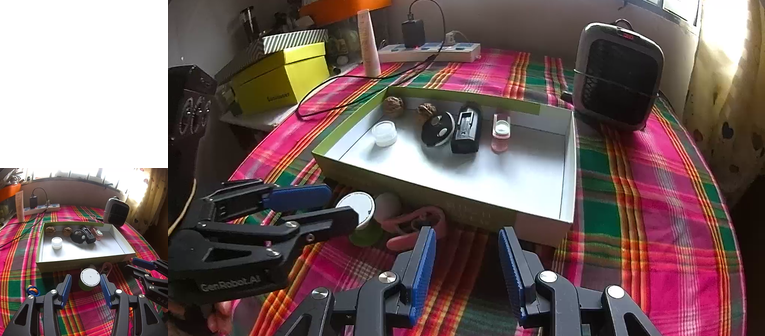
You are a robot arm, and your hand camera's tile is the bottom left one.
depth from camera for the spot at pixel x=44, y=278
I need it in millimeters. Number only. 136
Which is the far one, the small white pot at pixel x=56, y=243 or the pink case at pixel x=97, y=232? pink case
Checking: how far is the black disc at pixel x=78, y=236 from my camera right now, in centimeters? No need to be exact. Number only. 21
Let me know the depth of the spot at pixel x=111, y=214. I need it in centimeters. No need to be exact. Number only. 31
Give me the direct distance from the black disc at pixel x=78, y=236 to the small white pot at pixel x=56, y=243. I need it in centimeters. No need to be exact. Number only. 6
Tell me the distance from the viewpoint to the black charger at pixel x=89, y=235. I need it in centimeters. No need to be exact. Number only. 22
